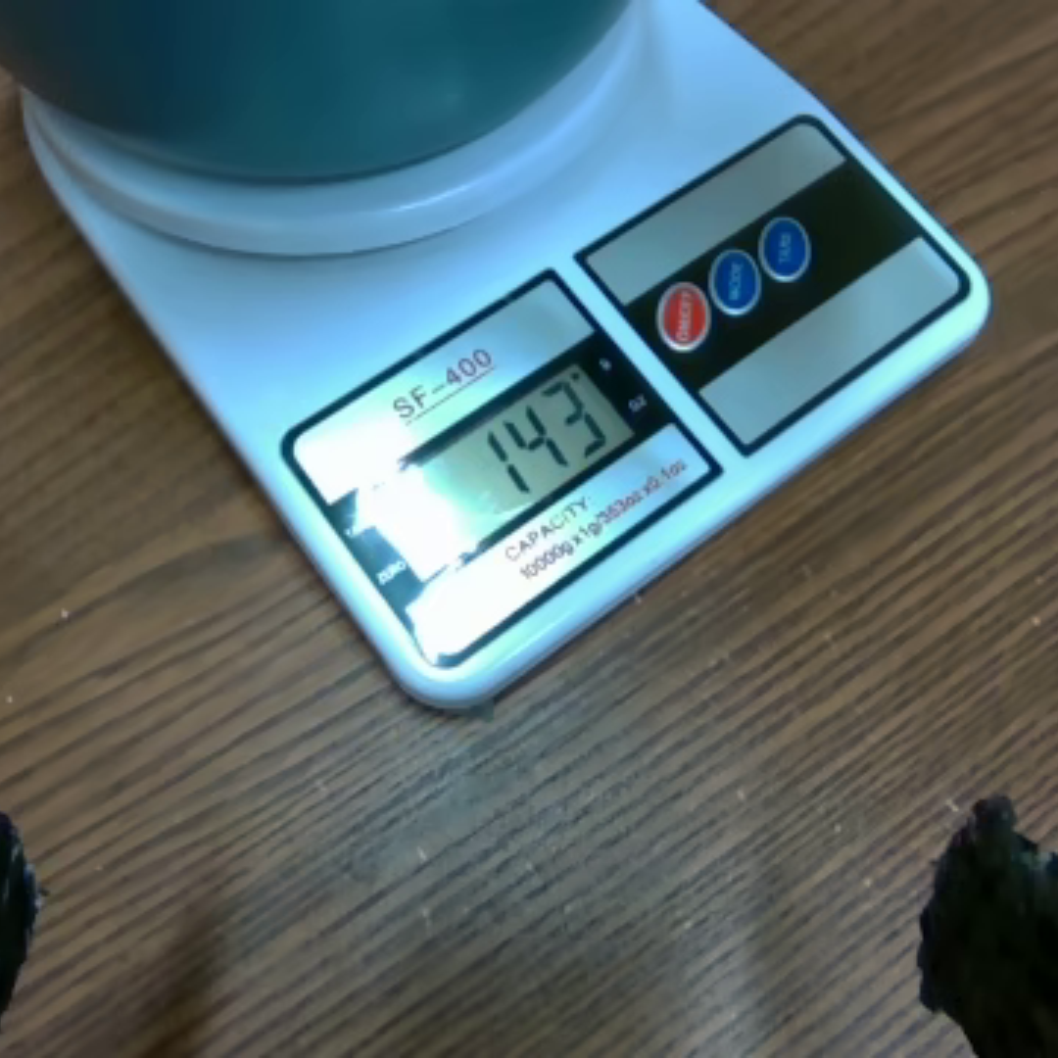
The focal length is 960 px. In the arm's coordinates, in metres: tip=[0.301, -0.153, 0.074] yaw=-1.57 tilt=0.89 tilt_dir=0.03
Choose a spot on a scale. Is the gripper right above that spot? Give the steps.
Scale: pixel (260, 324)
Spot straight below the gripper: (504, 913)
Gap right in the image: about -0.050 m
Gap up in the image: about 0.110 m
Image right, in the arm's axes = (cos(yaw), sin(yaw)) = (cos(-1.57), sin(-1.57)) = (0.001, -1.000)
Image up, in the arm's axes = (-sin(yaw), cos(yaw)) = (1.000, 0.001)
Move = gap right * image right + gap up * image up = -0.050 * (0.001, -1.000) + 0.110 * (1.000, 0.001) = (0.110, 0.050) m
Target = tip + move = (0.301, -0.153) + (0.110, 0.050) = (0.411, -0.103) m
Distance to move = sqrt(0.110^2 + 0.050^2) = 0.121 m
Lined up (within 0.02 m)? 0.121 >= 0.02, so no
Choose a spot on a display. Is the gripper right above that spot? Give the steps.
Display: pixel (539, 442)
Spot straight below the gripper: (504, 913)
Gap right in the image: about 0.007 m
Gap up in the image: about 0.084 m
Image right, in the arm's axes = (cos(yaw), sin(yaw)) = (cos(-1.57), sin(-1.57)) = (0.001, -1.000)
Image up, in the arm's axes = (-sin(yaw), cos(yaw)) = (1.000, 0.001)
Move = gap right * image right + gap up * image up = 0.007 * (0.001, -1.000) + 0.084 * (1.000, 0.001) = (0.084, -0.007) m
Target = tip + move = (0.301, -0.153) + (0.084, -0.007) = (0.385, -0.160) m
Distance to move = sqrt(0.084^2 + (-0.007)^2) = 0.084 m
Lined up (within 0.02 m)? 0.084 >= 0.02, so no
